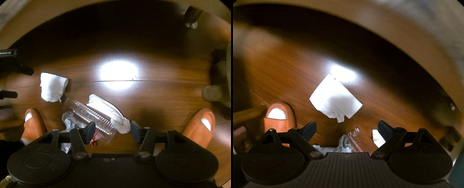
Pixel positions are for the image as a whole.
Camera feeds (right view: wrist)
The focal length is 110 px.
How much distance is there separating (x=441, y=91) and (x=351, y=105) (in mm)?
370

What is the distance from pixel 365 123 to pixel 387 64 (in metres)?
0.191

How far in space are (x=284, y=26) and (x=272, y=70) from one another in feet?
0.513

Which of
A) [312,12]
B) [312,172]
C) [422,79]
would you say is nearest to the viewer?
[312,172]

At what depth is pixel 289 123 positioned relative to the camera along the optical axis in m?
0.285

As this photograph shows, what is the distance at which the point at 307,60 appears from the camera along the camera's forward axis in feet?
0.965

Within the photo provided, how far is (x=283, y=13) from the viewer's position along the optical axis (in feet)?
0.842

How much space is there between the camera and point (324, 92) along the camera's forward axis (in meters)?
0.310

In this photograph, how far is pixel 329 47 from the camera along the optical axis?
29.0 cm

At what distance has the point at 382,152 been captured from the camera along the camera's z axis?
0.061 meters

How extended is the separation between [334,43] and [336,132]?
0.270 meters

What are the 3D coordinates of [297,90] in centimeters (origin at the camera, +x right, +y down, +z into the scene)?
(-15.7, -1.9, 30.8)

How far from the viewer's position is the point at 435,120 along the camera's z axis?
0.340 metres

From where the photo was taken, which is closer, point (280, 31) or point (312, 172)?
point (312, 172)

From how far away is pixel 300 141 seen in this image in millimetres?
72

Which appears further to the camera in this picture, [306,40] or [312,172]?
[306,40]

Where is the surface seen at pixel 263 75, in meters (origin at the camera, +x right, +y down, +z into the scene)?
(-0.303, -0.073, 0.297)

